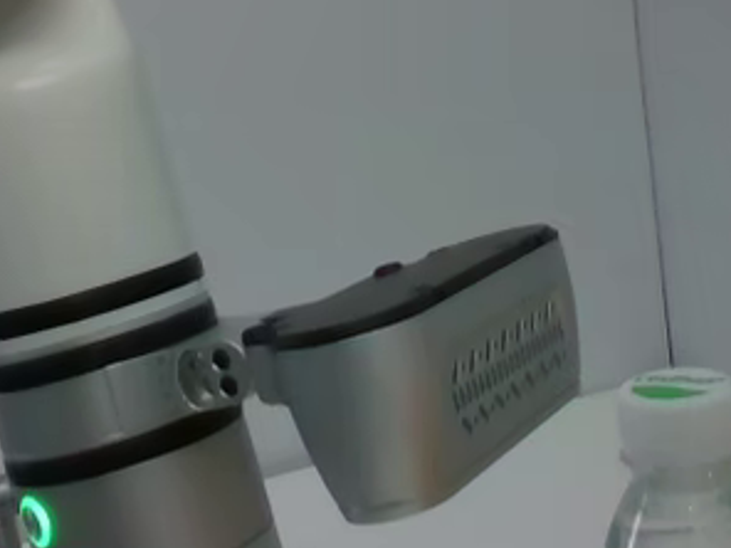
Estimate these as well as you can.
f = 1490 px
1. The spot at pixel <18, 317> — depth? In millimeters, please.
346mm
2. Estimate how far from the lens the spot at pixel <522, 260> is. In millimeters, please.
369mm
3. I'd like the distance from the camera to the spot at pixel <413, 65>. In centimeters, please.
86.7cm
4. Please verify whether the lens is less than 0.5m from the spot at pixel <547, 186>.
no
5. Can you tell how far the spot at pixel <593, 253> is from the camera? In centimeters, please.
93.1cm
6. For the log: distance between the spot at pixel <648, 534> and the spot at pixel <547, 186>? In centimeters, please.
52.0cm
